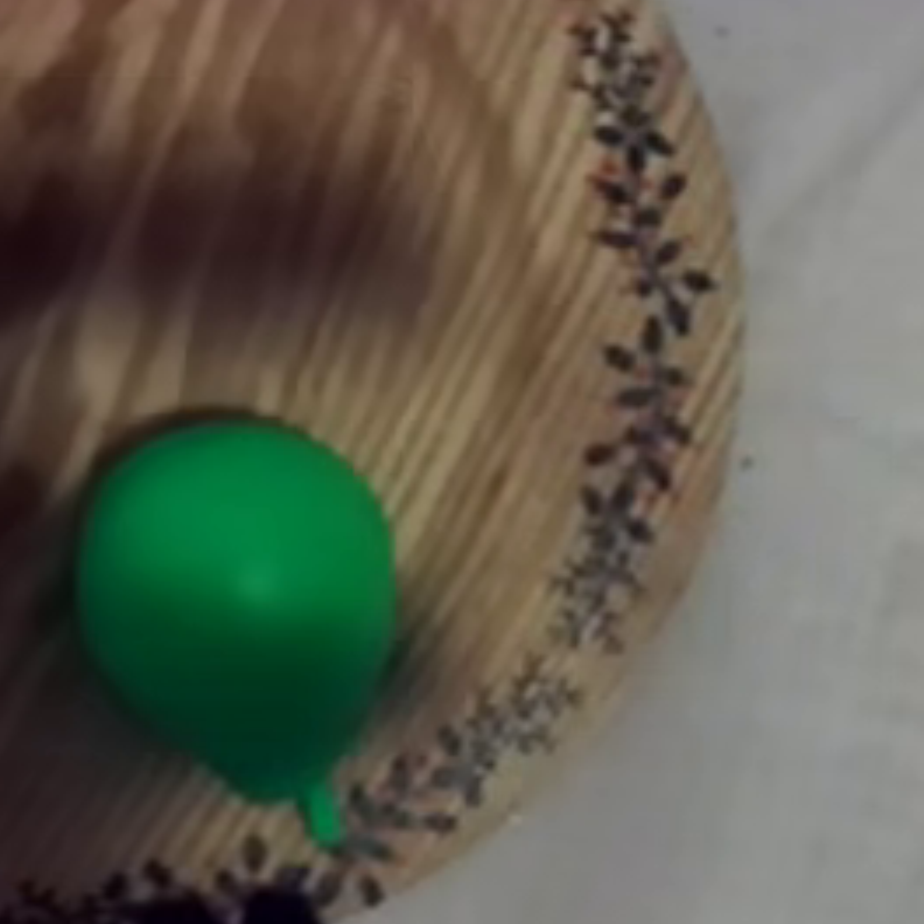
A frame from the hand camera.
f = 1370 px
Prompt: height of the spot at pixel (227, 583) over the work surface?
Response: 5.8 cm.

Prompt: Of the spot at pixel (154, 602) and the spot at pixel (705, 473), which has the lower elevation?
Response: The spot at pixel (705, 473).

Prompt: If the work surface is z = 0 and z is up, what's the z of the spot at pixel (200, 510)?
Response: 5.6 cm.

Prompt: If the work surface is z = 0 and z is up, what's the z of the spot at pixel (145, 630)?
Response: 5.2 cm.

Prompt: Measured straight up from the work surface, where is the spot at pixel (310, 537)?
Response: 5.5 cm.

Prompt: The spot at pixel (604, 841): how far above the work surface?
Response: 0.0 cm.

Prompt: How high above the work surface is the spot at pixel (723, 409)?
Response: 1.5 cm.

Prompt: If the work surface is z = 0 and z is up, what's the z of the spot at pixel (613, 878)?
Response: 0.0 cm.

